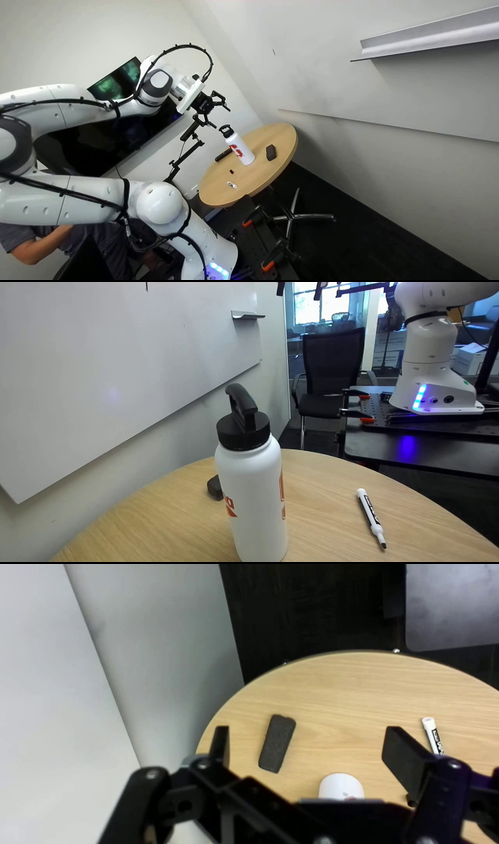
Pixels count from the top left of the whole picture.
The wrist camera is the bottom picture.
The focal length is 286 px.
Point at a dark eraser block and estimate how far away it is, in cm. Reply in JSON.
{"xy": [277, 743], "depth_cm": 57.9}
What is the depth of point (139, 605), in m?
0.64
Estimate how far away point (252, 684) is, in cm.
57.9
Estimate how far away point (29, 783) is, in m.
0.38
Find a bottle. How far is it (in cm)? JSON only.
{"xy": [341, 786], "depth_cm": 56.2}
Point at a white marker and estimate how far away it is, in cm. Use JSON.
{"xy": [432, 735], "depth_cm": 51.1}
